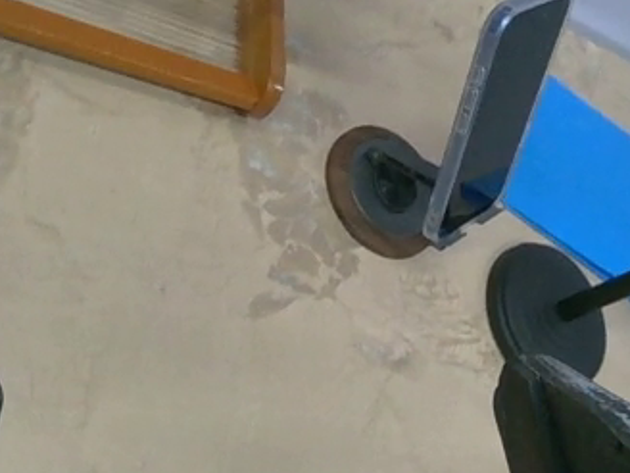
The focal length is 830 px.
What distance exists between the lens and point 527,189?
643mm

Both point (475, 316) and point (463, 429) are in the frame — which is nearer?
point (463, 429)

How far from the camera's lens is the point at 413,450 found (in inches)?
19.64

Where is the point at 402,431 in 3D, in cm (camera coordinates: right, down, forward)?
(5.2, 11.7, 49.8)

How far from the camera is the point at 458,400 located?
0.534 metres

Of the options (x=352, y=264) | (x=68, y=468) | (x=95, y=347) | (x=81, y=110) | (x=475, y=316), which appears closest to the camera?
(x=68, y=468)

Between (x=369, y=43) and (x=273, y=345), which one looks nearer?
(x=273, y=345)

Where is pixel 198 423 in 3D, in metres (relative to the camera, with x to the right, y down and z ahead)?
(-0.060, 0.096, 0.424)

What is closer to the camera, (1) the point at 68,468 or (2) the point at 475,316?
(1) the point at 68,468

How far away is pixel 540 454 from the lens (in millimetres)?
131

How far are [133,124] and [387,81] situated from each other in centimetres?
21.1

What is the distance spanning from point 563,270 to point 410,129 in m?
0.156

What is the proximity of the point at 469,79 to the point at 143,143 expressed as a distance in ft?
0.594

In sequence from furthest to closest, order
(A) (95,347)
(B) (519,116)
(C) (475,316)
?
(C) (475,316) > (B) (519,116) > (A) (95,347)

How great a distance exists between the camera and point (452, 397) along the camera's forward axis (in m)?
0.531

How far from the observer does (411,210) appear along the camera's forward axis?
55.1cm

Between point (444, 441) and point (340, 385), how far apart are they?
8.3 centimetres

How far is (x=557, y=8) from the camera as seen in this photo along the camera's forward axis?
43.9 centimetres

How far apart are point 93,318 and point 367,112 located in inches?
10.05

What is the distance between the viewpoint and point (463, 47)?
0.666 metres

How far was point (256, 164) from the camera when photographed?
502mm

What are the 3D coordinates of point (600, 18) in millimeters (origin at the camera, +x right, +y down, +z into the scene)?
(280, -214, 812)

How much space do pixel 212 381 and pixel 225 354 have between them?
0.058 ft
